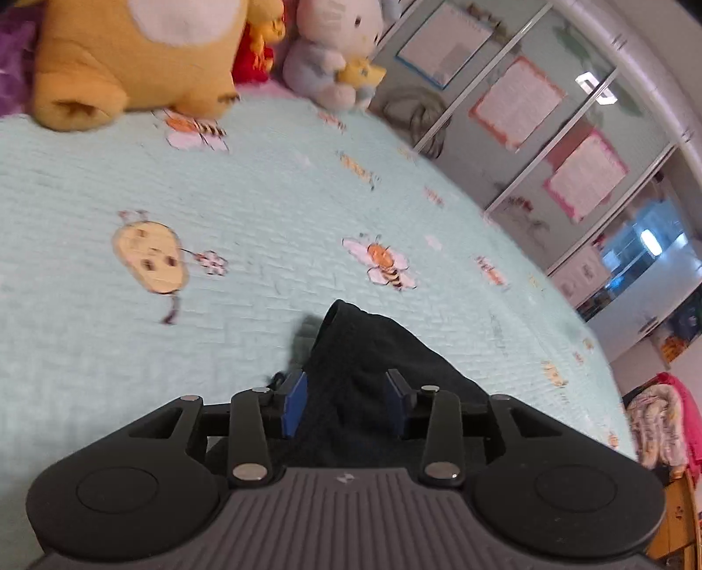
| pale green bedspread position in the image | (219, 209) |
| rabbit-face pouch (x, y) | not in frame |
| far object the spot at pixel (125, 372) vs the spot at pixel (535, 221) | the spot at pixel (535, 221) |
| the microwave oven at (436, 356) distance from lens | not in view |
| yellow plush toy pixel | (130, 57) |
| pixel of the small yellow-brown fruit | small yellow-brown fruit not visible |
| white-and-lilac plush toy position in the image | (334, 57) |
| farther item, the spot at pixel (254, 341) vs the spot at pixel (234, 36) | the spot at pixel (234, 36) |
